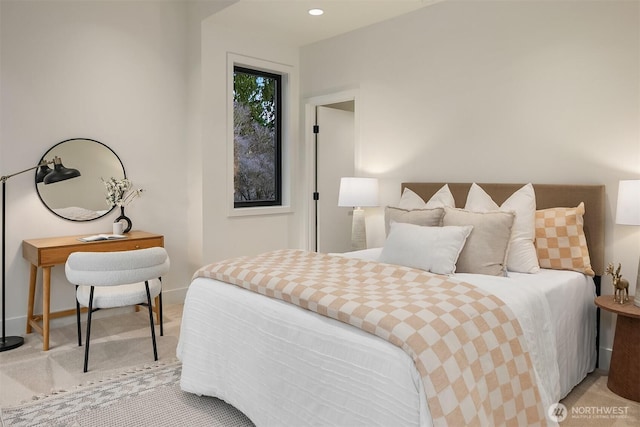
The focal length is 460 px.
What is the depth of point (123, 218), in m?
3.945
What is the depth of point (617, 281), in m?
2.557
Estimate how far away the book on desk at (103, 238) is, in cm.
361.7
